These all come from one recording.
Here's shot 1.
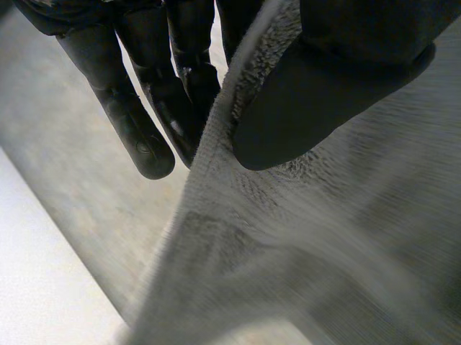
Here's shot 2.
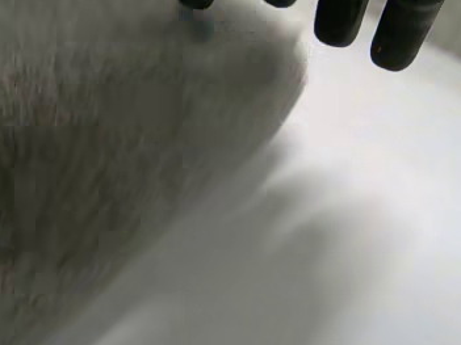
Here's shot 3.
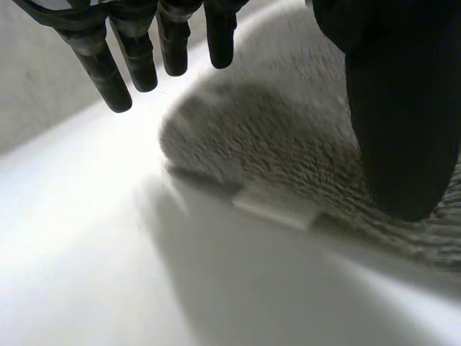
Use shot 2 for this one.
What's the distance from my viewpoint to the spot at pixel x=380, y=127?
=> Approximately 13.4 inches.
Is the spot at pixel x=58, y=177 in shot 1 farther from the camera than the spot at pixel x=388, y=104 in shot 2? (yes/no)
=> Yes.
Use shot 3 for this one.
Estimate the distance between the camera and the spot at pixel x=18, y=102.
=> Approximately 21.4 inches.
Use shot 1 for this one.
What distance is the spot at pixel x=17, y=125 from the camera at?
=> Approximately 32.3 inches.
